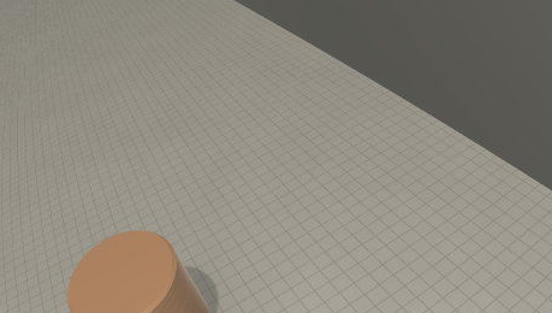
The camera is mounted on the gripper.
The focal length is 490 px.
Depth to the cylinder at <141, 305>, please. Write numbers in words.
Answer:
One hundred seventy-five millimetres
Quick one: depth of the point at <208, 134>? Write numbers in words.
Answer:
Three hundred thirty-eight millimetres
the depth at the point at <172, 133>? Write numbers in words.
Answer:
Three hundred fifty-one millimetres
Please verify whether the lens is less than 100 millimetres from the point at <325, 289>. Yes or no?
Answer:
No
